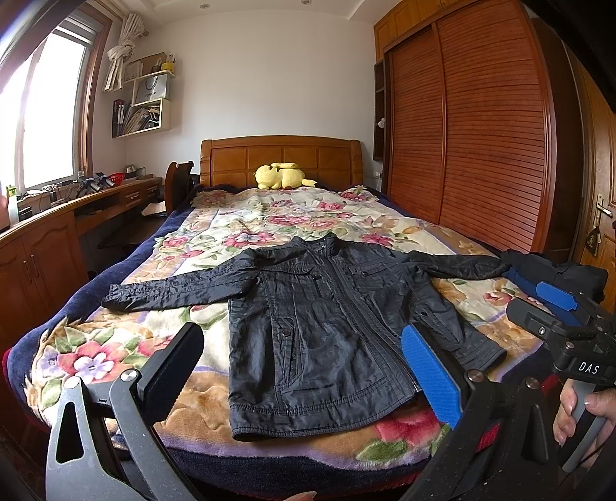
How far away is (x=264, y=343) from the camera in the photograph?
1.260 ft

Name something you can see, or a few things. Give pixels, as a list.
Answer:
- bed (96, 347)

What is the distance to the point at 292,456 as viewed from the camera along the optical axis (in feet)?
0.665

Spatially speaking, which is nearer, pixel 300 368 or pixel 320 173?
pixel 300 368

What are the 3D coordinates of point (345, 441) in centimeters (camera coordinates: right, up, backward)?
(5.2, -21.6, -22.1)

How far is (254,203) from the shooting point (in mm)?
1526

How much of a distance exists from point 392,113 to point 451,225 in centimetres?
105.3

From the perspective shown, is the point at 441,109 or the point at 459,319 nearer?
the point at 459,319

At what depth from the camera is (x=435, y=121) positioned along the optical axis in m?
1.070

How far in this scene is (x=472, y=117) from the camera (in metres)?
0.772

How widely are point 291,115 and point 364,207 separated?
3.735 ft

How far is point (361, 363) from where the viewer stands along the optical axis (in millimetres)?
322

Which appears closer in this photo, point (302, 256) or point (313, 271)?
point (313, 271)

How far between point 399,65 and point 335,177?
3.785 feet

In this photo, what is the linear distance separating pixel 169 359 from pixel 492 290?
0.762 m

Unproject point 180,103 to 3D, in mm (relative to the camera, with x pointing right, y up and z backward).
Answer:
(-1101, 1411, -1610)

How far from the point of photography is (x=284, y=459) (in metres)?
0.198

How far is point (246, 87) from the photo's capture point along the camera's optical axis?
1.666m
